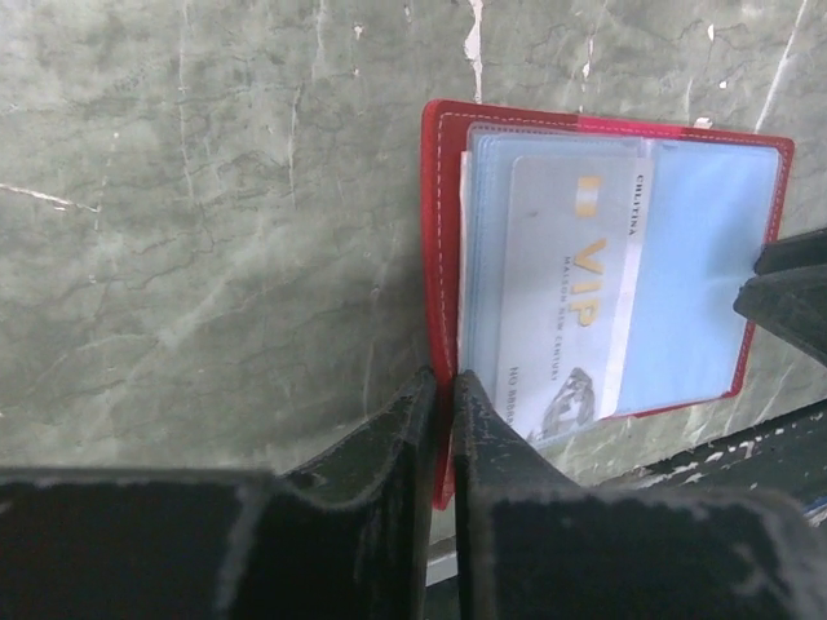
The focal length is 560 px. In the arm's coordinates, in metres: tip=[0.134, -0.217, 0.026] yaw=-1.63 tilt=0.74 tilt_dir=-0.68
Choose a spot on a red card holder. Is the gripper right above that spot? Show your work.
Red card holder: at (450, 116)
Going straight down, the gripper lands at: (417, 352)
Gap right in the picture ≈ 0.010 m
Gap up in the picture ≈ 0.067 m
Picture right, in the arm's axes = (cos(yaw), sin(yaw)) = (cos(-1.63), sin(-1.63)) = (-0.059, -0.998)
Picture up, in the arm's axes = (-sin(yaw), cos(yaw)) = (0.998, -0.059)
Move = gap right × picture right + gap up × picture up = 0.010 × (-0.059, -0.998) + 0.067 × (0.998, -0.059) = (0.066, -0.014) m
Target = tip + move = (0.134, -0.217) + (0.066, -0.014) = (0.200, -0.231) m
Distance to move = √(0.066² + (-0.014)²) = 0.067 m
Lined up (within 0.02 m)? 0.067 ≥ 0.02, so no
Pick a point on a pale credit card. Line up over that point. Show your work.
Pale credit card: at (579, 196)
Going straight down, the gripper lands at: (417, 352)
Gap right in the picture ≈ 0.051 m
Gap up in the picture ≈ 0.044 m
Picture right, in the arm's axes = (cos(yaw), sin(yaw)) = (cos(-1.63), sin(-1.63)) = (-0.059, -0.998)
Picture up, in the arm's axes = (-sin(yaw), cos(yaw)) = (0.998, -0.059)
Move = gap right × picture right + gap up × picture up = 0.051 × (-0.059, -0.998) + 0.044 × (0.998, -0.059) = (0.041, -0.053) m
Target = tip + move = (0.134, -0.217) + (0.041, -0.053) = (0.175, -0.270) m
Distance to move = √(0.041² + (-0.053)²) = 0.067 m
Already lined up (within 0.02 m)? 0.067 ≥ 0.02, so no
